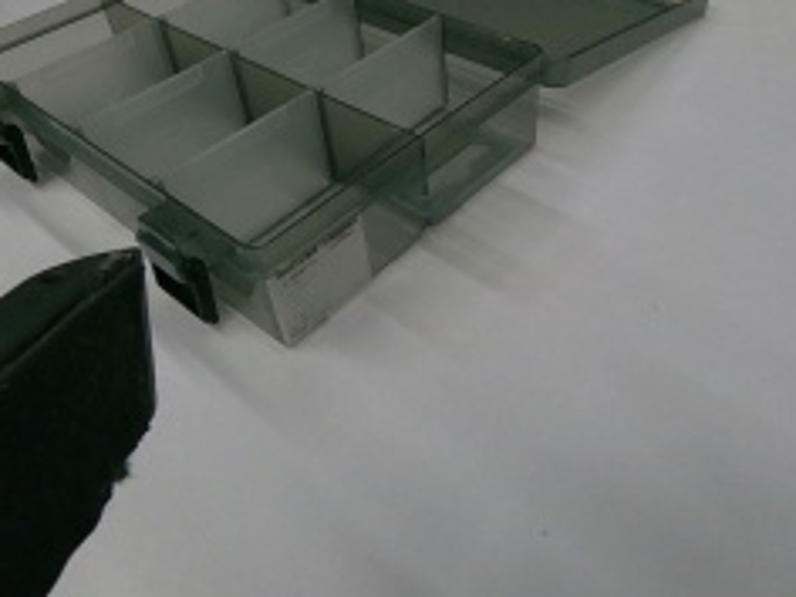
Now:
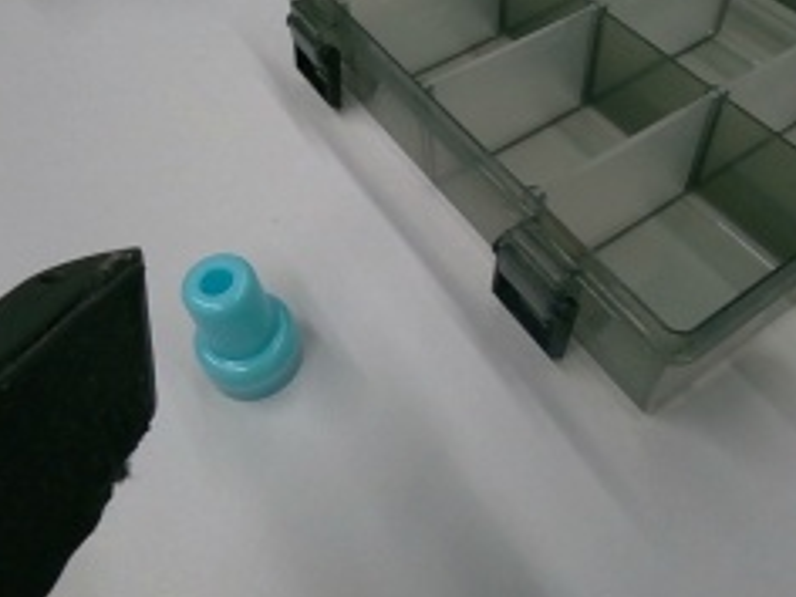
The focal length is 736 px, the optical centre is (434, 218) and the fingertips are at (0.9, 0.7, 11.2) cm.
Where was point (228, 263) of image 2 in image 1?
out of view
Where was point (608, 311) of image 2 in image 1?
[225, 261]
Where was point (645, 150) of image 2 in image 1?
[260, 141]
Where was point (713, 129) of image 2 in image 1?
[326, 123]
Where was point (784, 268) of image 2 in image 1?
[346, 188]
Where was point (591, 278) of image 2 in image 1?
[200, 233]
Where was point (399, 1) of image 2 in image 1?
[64, 76]
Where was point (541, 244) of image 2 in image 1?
[164, 221]
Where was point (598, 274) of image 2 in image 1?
[204, 230]
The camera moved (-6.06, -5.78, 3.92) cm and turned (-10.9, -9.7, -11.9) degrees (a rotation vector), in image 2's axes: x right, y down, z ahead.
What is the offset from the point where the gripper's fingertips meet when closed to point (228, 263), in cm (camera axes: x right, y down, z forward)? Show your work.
Match in image 1: out of view, so can't triangulate
Estimated depth ≈ 17.4 cm
Right of the camera = (x - centre x) * depth / focal length = (228 - 434) * 17.4 / 736 = -4.9 cm
Down from the camera = (y - centre y) * depth / focal length = (263 - 218) * 17.4 / 736 = 1.1 cm
From the fingertips = (right, down, depth) - fingertips = (-4.9, 1.1, 17.4) - (0.9, 0.7, 11.2) = (-5.8, 0.4, 6.2) cm
Between the fingers? no
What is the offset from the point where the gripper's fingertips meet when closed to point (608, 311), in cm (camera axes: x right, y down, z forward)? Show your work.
Match in image 1: (225, 261)
Lens distortion: small
Corrected for the turn = (225, 261) rotated by (10.9, 9.7, 11.9) degrees = (363, 91)
Disparity in x = 363 - 608 = -245 px
Pixels from centre = 363 - 434 = -71 px
Depth = (focal length * move right - pixels from centre * move ahead) / disparity = (736 * (-6.06) - (-71) * 3.92) / (-245) = (-4460.16 - (-278.32)) / (-245) = -4181.84 / (-245) = 17.1 cm
Right of the camera = (x - centre x) * depth / focal length = (608 - 434) * 17.1 / 736 = 4.0 cm
Down from the camera = (y - centre y) * depth / focal length = (311 - 218) * 17.1 / 736 = 2.2 cm
From the fingertips = (right, down, depth) - fingertips = (4.0, 2.2, 17.1) - (0.9, 0.7, 11.2) = (3.1, 1.5, 5.9) cm
Between the fingers? no
